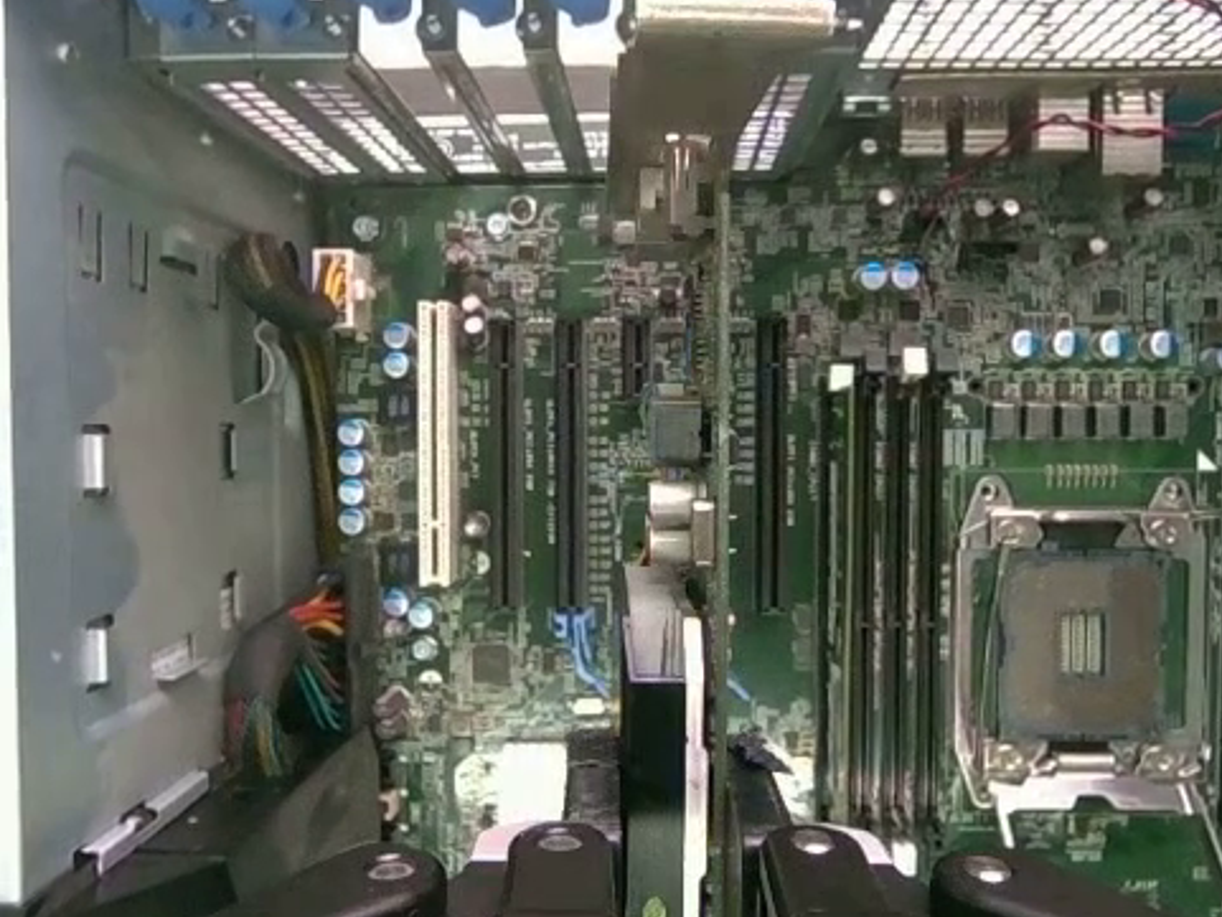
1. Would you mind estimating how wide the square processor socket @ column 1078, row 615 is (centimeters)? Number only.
5.1
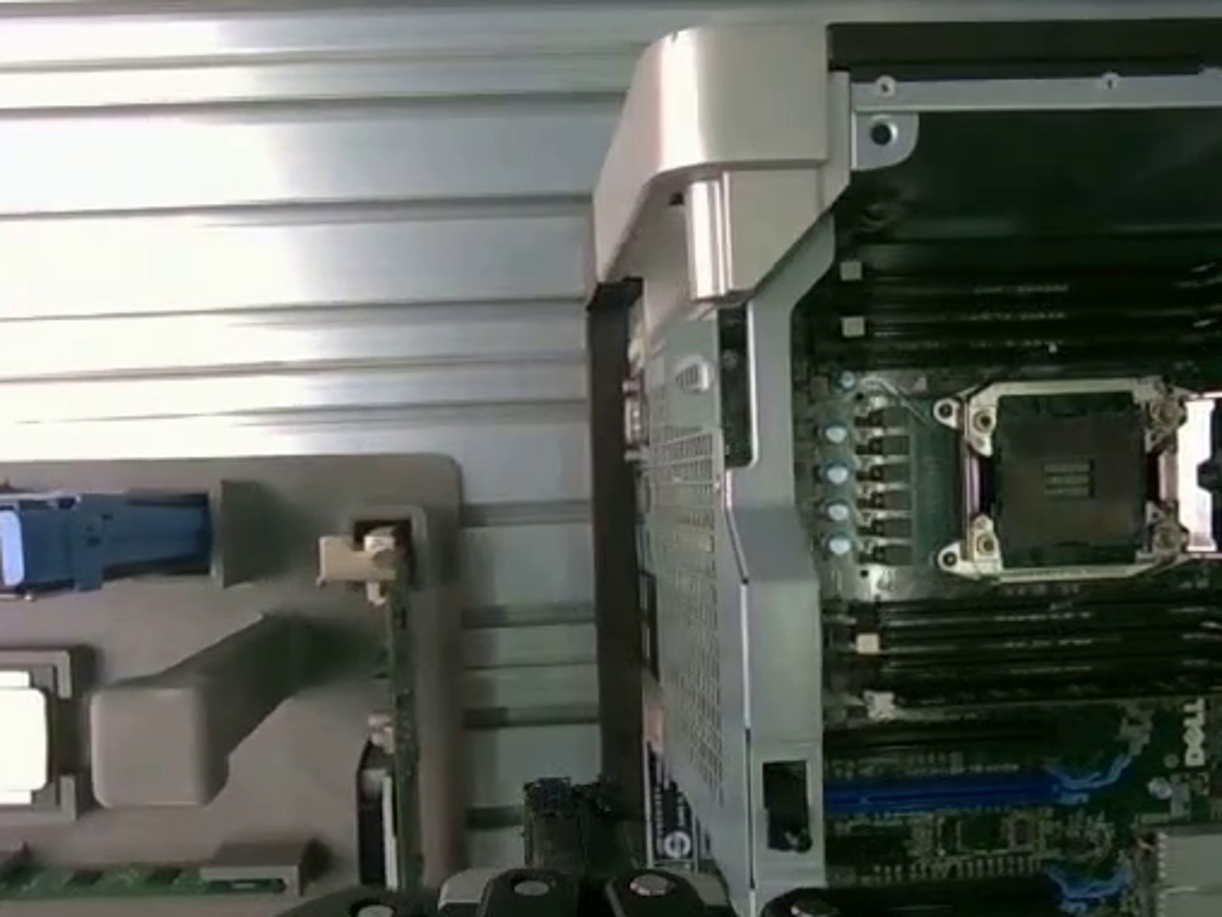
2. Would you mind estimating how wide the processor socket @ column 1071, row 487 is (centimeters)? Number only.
8.2
